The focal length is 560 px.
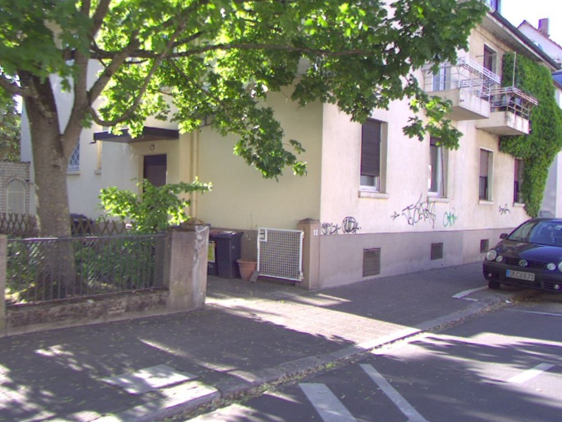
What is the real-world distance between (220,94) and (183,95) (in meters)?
2.33

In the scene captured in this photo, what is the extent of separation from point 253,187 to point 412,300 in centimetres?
375

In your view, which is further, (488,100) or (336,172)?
(488,100)

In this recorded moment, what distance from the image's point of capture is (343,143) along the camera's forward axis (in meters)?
11.3

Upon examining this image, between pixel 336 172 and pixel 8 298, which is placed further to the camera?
pixel 336 172

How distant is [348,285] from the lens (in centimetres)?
1106

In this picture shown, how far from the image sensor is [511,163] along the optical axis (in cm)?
2034

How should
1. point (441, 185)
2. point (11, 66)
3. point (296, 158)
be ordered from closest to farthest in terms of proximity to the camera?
point (11, 66) → point (296, 158) → point (441, 185)

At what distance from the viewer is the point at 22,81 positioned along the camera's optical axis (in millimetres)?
6313

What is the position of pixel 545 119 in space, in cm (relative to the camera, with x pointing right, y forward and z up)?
(900, 2137, 306)

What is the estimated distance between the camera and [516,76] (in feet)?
64.0

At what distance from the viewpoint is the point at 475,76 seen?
1711 centimetres

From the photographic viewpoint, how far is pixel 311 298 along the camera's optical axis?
939 cm

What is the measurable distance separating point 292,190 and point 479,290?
3.89 metres

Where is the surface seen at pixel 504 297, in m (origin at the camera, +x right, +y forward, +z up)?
(3.97, 11.06, -1.51)

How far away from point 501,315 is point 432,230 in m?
5.62

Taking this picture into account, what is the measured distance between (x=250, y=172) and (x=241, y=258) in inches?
69.1

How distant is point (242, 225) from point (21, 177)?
8907 mm

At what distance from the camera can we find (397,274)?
1287cm

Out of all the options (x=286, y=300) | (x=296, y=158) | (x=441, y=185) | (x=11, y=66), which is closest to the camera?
(x=11, y=66)

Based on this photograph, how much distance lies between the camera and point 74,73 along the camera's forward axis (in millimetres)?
4958

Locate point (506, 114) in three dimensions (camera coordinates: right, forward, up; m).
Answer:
(6.24, 17.24, 2.62)

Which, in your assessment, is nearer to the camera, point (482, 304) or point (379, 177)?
point (482, 304)
